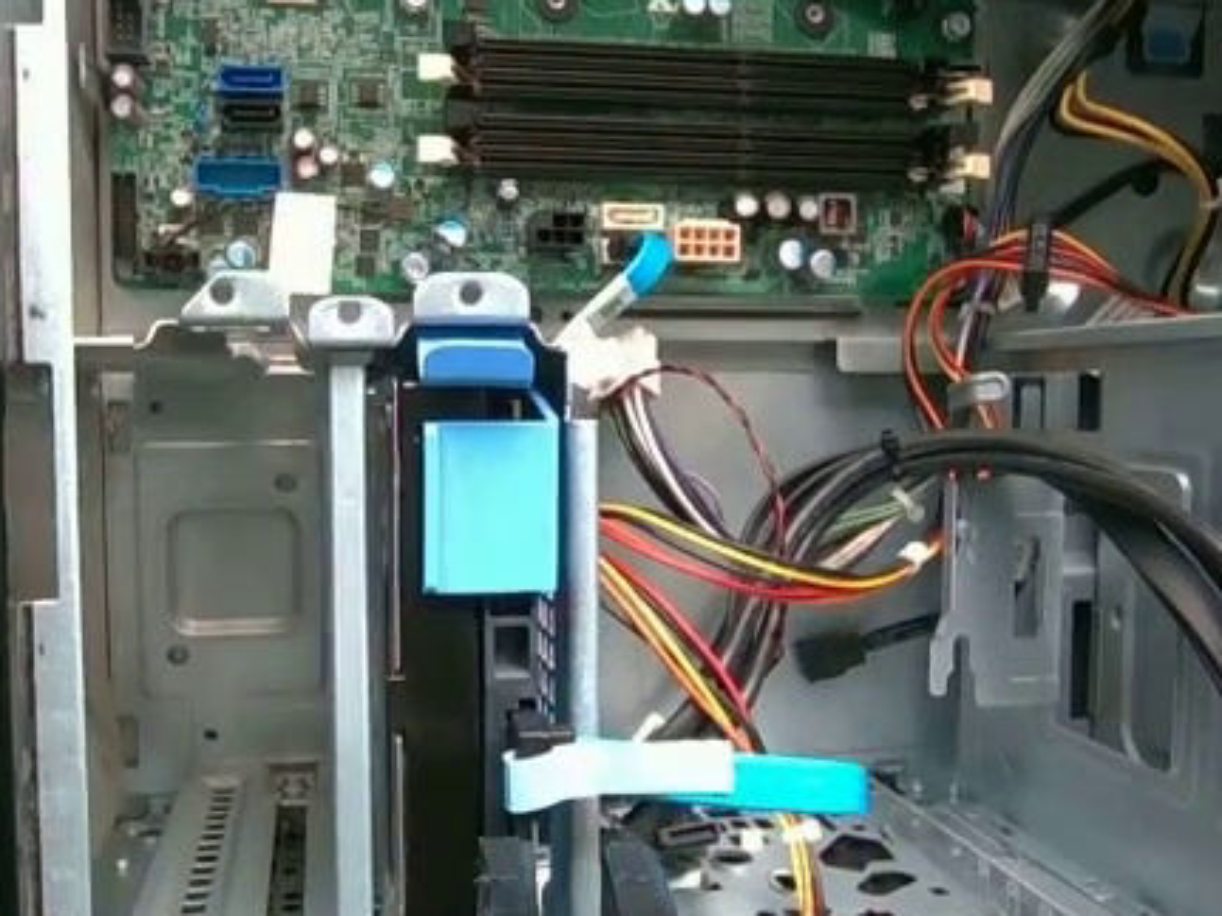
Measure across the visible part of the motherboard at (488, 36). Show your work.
Real span: about 24.4 cm
Edges: (103, 36), (973, 36)
Span in pixels = 973 - 103 = 870 px
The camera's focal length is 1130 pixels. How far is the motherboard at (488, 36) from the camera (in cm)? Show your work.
Depth = focal length * real span / span in pixels = 1130 * 24.4 / 870 = 31.7 cm
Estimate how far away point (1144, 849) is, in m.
0.266
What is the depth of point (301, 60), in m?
0.298
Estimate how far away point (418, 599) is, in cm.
17.4
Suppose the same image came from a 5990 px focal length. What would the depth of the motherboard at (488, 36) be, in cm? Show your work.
Depth = focal length * real span / span in pixels = 5990 * 24.4 / 870 = 168.0 cm
